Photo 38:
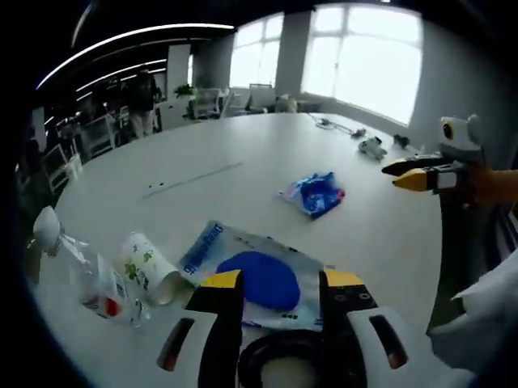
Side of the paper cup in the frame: left.
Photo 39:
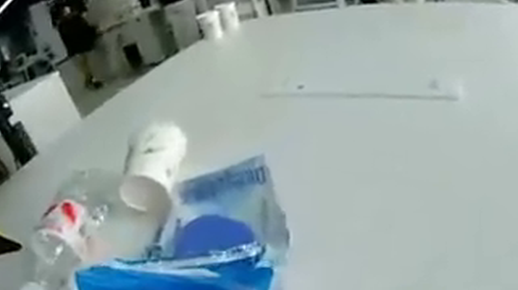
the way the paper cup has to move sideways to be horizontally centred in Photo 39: right.
